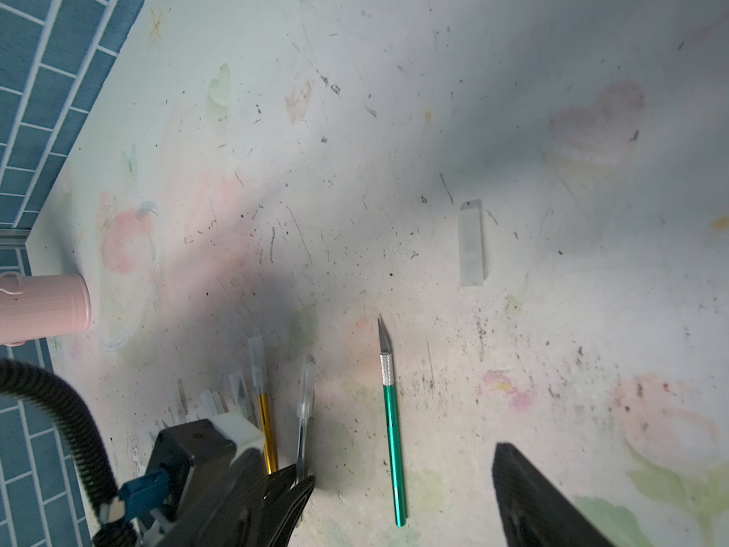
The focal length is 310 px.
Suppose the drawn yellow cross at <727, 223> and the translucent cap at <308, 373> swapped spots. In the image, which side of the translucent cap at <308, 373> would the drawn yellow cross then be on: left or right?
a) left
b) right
a) left

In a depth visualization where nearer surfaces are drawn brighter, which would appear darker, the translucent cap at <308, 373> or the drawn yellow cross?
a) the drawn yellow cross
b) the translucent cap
b) the translucent cap

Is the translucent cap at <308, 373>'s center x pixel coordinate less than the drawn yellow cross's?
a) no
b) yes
b) yes

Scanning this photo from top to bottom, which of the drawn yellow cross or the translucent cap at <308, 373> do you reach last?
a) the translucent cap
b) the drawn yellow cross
a) the translucent cap

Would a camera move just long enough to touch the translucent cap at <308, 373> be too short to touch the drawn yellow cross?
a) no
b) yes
a) no

